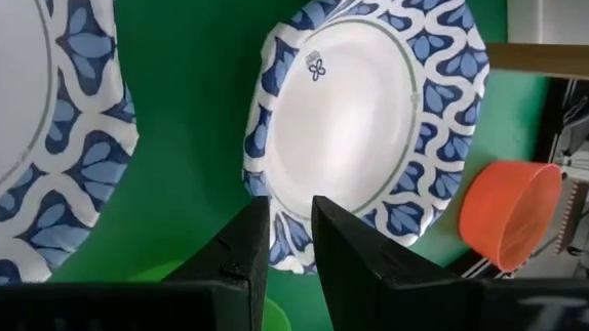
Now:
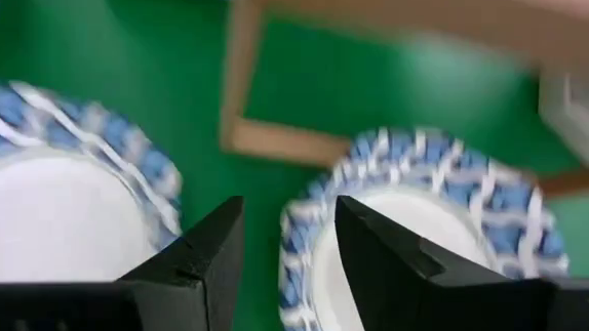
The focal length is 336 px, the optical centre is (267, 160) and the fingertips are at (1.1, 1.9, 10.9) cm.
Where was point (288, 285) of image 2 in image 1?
[259, 127]
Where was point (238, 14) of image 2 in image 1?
out of view
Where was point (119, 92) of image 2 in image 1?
out of view
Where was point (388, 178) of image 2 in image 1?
[373, 9]
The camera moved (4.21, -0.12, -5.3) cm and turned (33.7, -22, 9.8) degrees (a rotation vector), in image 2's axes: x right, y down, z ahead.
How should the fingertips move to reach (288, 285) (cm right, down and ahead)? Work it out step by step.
Same point in image 1: (259, 127)
Lens distortion: small
Without the rotation = (259, 127) rotated by (-33.7, 22, -9.8) degrees = (419, 336)
Disparity in x = 419 − 288 = 131 px
Pixels from centre = 419 − 267 = 152 px
Depth = (focal length × move right − pixels from centre × move ahead) ÷ disparity = (336 × 4.21 − 152 × (-5.3)) ÷ 131 = (1414.56 − (-805.6)) ÷ 131 = 2220.16 ÷ 131 = 16.9 cm
Right of the camera = (x − centre x) × depth ÷ focal length = (288 − 267) × 16.9 ÷ 336 = 1.1 cm
Down from the camera = (y − centre y) × depth ÷ focal length = (285 − 160) × 16.9 ÷ 336 = 6.3 cm
Offset = (right, down, depth) − fingertips = (1.1, 6.3, 16.9) − (1.1, 1.9, 10.9) = (0.0, 4.4, 6.0) cm
Between the fingers? no
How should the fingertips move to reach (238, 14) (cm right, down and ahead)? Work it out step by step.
Same point in image 1: out of view, so can't triangulate
Depth by eye ≈ 10.6 cm
Right of the camera = (x − centre x) × depth ÷ focal length = (238 − 267) × 10.6 ÷ 336 = -0.9 cm
Down from the camera = (y − centre y) × depth ÷ focal length = (14 − 160) × 10.6 ÷ 336 = -4.6 cm
Offset = (right, down, depth) − fingertips = (-0.9, -4.6, 10.6) − (1.1, 1.9, 10.9) = (-2.0, -6.5, -0.3) cm
Between the fingers? no
